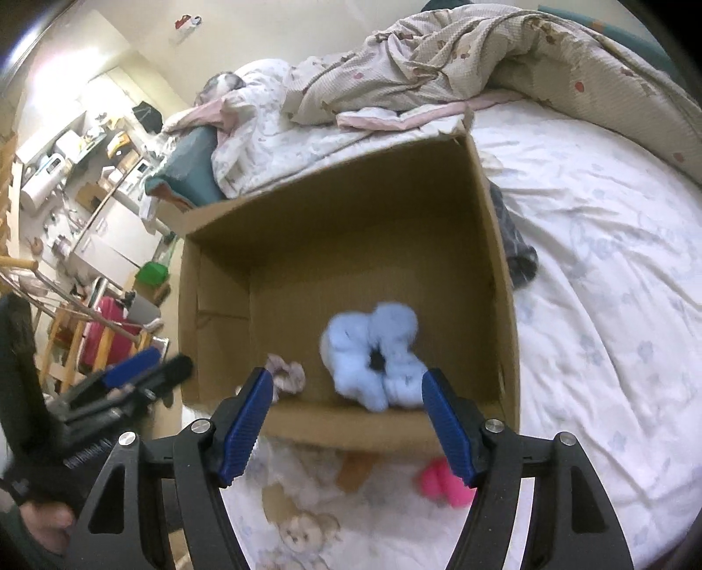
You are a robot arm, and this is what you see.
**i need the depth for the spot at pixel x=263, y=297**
approximately 12.6 in

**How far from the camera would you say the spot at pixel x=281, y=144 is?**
approximately 27.0 in

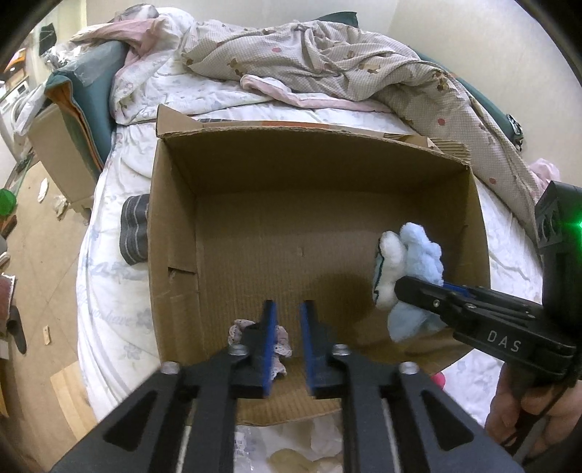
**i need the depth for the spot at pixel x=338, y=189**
approximately 9.3 in

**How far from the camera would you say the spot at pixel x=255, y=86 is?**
approximately 17.6 in

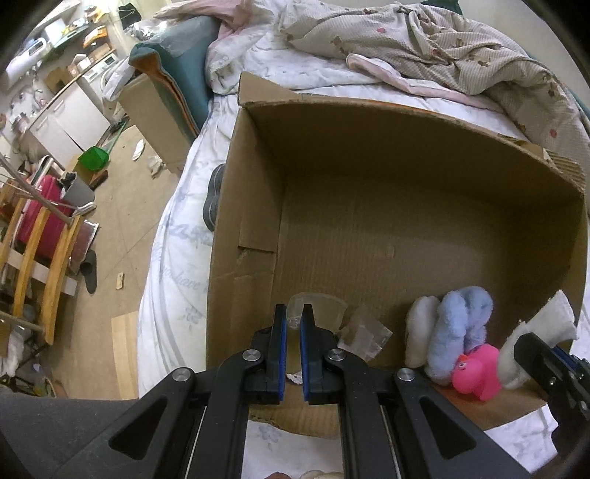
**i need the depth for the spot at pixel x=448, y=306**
approximately 5.3 in

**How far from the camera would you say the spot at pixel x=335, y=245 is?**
approximately 7.8 in

